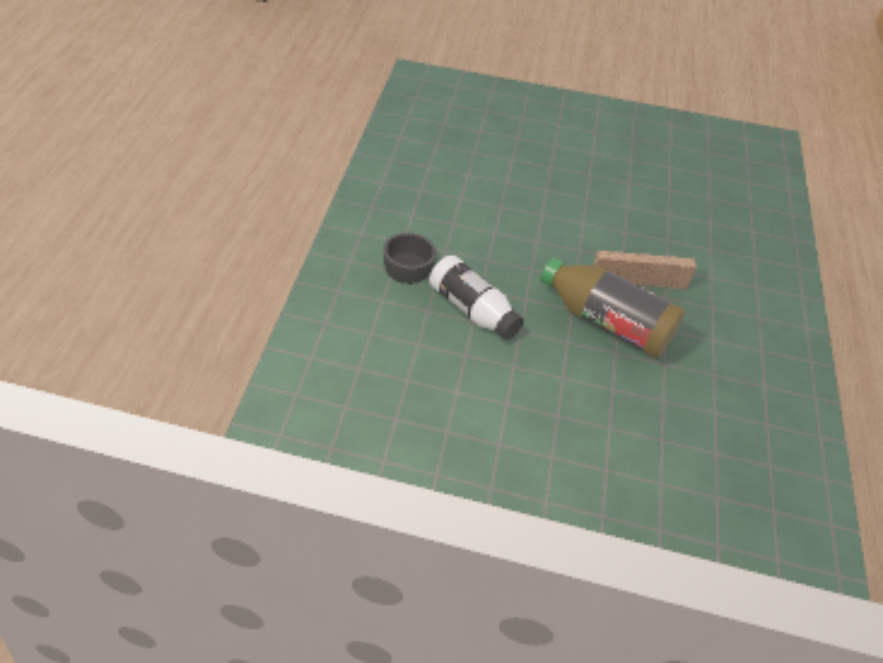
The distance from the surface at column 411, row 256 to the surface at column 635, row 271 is 25 cm.
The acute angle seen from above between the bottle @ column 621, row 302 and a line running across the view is 35°.
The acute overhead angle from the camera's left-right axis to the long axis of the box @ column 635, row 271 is 1°.
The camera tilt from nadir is 43°.
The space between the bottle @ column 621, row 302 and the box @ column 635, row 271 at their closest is 2 cm.
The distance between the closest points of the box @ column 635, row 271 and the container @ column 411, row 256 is 18 cm.
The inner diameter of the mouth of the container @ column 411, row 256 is 5 cm.
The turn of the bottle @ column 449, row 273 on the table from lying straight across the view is 47°.
